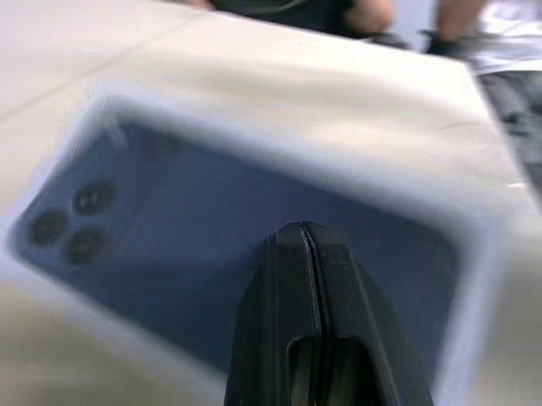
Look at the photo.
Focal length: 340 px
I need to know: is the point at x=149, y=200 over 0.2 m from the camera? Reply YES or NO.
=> NO.
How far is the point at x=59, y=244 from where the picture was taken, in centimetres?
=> 11.5 cm.
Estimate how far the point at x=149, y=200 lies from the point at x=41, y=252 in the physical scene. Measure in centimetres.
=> 3.9 cm.
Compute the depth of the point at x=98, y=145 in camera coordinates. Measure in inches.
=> 5.5 in.
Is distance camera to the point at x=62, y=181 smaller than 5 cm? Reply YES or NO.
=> NO.
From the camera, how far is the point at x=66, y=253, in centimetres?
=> 11.3 cm.
